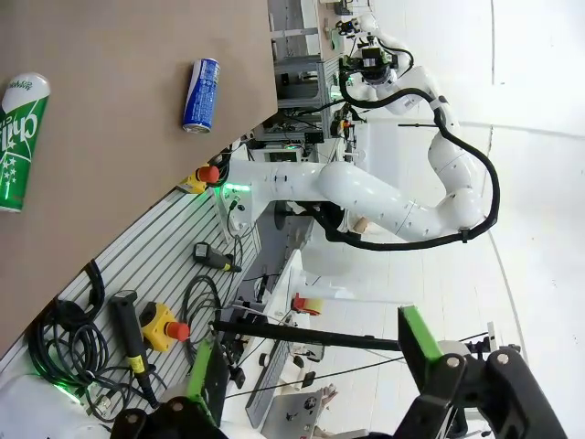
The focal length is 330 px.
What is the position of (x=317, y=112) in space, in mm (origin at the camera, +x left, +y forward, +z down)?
(-195, 2585, -920)

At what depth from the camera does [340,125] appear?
282.8 centimetres

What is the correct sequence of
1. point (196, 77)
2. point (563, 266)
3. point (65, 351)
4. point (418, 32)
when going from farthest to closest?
point (418, 32)
point (563, 266)
point (196, 77)
point (65, 351)

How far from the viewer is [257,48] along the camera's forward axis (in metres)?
0.813

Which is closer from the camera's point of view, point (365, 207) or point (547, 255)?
point (365, 207)

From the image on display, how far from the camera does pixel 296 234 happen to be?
4.275m

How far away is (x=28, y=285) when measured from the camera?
28.1 cm

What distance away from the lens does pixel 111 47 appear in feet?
1.186

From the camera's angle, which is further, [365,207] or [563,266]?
[563,266]

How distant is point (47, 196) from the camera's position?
304 millimetres

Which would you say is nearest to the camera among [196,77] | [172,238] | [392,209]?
[196,77]

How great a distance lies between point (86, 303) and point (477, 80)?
14.066 feet

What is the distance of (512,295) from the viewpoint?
2.699 m

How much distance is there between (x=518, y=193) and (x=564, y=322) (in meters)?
2.106

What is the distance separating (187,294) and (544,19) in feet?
14.469

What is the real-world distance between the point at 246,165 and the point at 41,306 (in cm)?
70.8

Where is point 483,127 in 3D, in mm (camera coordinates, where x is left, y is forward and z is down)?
(-2406, 3592, -1236)

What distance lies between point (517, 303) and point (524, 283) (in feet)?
1.054

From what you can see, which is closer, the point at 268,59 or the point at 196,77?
the point at 196,77

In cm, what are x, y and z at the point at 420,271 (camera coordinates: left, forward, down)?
(-135.4, 336.1, 48.9)

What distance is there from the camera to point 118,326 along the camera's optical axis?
0.551 metres

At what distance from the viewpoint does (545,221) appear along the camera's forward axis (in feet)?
11.456

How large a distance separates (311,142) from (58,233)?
2.561 meters
